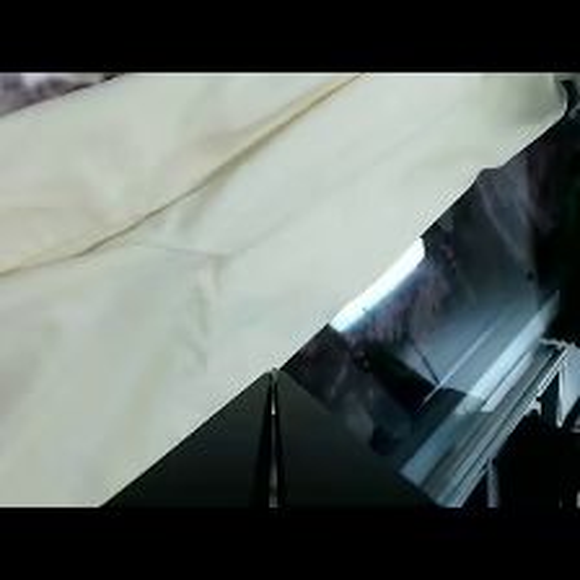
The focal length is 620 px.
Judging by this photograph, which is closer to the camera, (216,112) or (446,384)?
(216,112)

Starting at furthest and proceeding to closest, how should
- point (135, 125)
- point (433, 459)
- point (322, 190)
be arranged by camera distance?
point (433, 459) > point (322, 190) > point (135, 125)

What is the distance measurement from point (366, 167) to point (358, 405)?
0.226 meters

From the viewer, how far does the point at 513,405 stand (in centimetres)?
77.0

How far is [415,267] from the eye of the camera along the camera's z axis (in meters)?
0.597

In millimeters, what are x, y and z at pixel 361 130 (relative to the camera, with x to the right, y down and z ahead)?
(68, -126, 464)

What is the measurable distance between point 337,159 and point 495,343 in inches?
14.87

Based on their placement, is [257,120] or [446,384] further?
[446,384]

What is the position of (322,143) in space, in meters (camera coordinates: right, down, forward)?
(0.037, -0.110, 0.437)

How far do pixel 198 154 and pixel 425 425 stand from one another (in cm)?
40.4

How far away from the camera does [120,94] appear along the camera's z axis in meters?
0.314

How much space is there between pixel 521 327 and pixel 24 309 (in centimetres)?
62.3

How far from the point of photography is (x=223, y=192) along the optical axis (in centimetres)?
38.4

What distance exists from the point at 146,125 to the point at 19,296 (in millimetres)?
110

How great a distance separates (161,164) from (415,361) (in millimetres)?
391

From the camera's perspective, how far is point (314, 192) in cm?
44.5

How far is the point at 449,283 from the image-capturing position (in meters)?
0.662

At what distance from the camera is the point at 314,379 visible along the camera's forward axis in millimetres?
523

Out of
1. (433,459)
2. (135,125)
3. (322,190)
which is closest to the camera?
(135,125)

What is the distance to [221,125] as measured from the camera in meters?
0.366

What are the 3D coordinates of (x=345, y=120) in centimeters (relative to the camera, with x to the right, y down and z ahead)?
(5.4, -12.9, 44.8)

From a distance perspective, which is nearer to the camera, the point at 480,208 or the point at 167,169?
the point at 167,169

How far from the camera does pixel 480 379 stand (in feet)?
2.289
